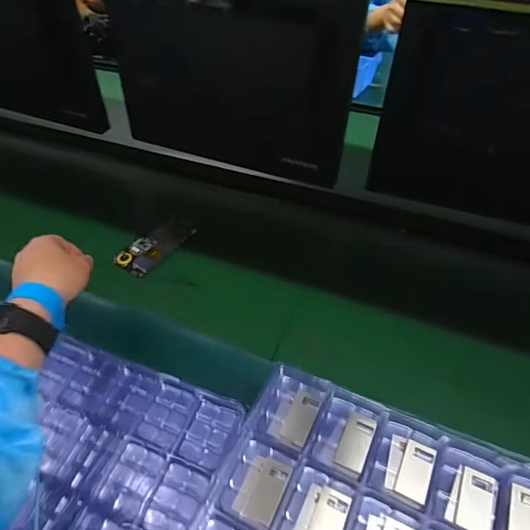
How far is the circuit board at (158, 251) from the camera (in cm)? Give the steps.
Opposite edges: (124, 271), (183, 220)
Real span: about 12.1 cm
Apparent span = sqrt((183 - 124)^2 + (271 - 220)^2) = 78 px
Focal length: about 420 px
Distance from the camera = focal length * real span / apparent span = 420 * 12.1 / 78 = 65.2 cm
